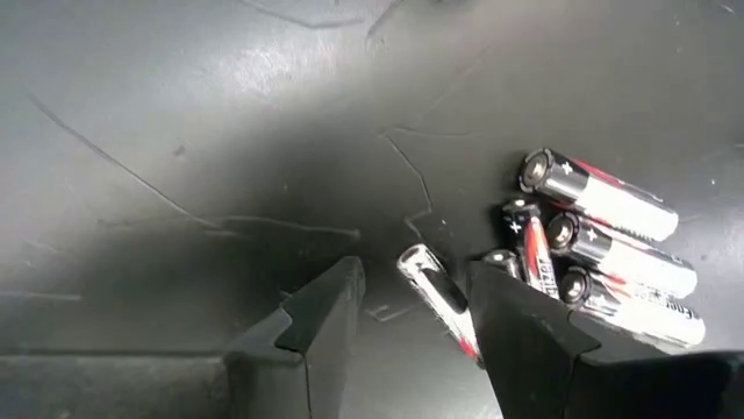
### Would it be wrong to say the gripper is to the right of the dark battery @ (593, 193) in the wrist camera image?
yes

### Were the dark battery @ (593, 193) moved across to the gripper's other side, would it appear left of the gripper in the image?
yes

